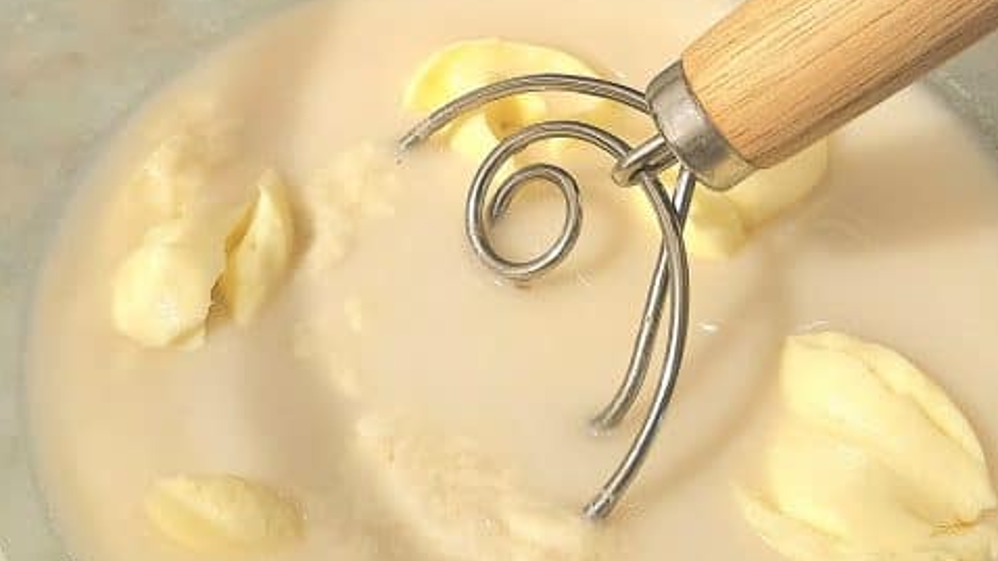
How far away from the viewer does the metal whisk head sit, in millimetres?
425 mm
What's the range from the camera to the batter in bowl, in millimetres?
405 mm
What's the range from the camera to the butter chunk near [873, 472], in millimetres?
389 mm
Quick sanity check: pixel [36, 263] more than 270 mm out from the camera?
Yep
